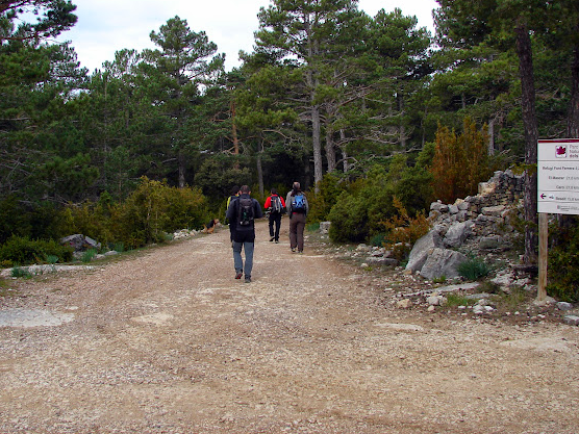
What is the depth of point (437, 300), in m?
6.75
